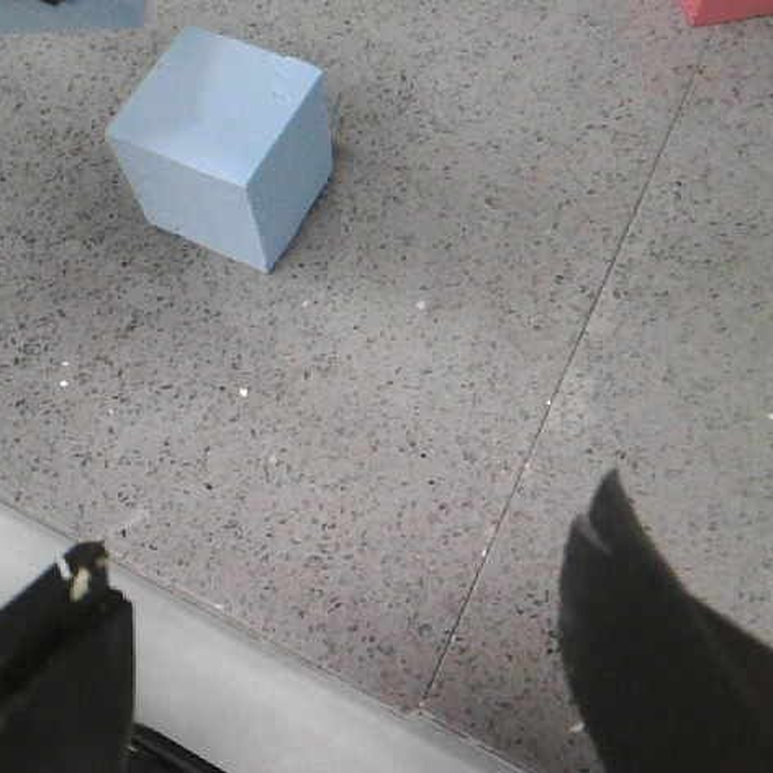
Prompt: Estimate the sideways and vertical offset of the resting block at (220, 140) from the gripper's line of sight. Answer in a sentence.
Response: The gripper is lined up with the resting block at (220, 140) once it moves 42 mm to the left and 47 mm up.

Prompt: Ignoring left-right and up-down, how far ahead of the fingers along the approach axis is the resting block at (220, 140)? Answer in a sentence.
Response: Along where the gripper points, the separation between its tips and the resting block at (220, 140) is 208 mm.

